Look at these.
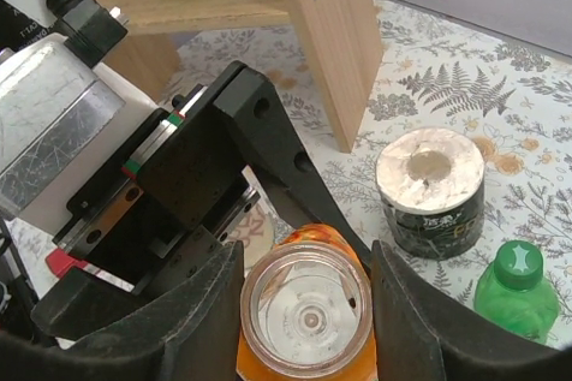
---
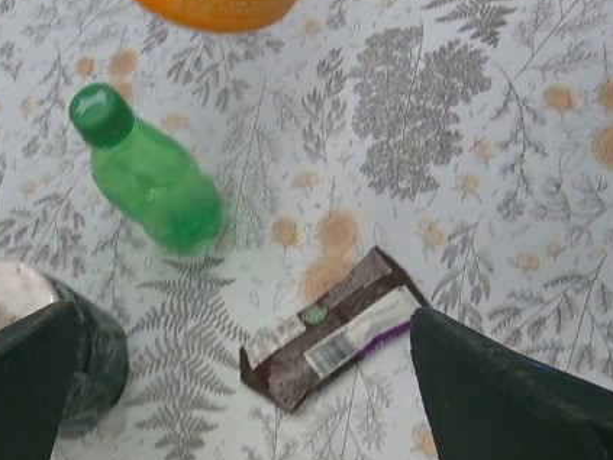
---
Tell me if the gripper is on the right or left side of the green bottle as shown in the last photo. right
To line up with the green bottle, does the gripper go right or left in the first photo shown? right
